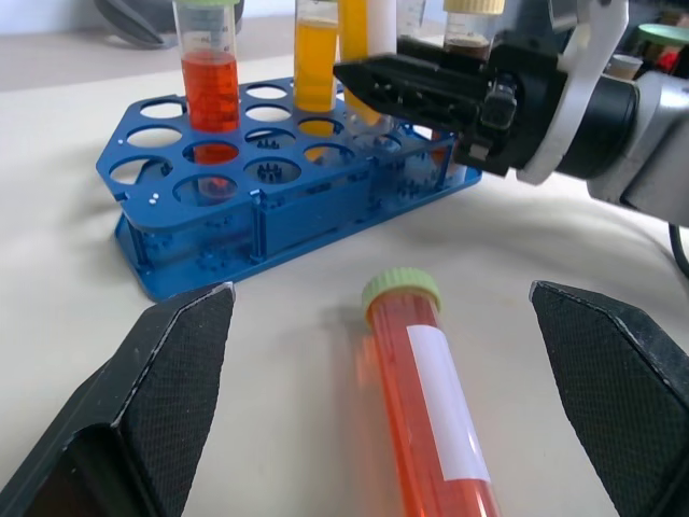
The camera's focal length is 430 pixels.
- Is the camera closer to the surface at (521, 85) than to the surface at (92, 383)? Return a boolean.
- False
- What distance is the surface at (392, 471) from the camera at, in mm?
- 153 millimetres
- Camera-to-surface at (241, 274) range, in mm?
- 216 millimetres
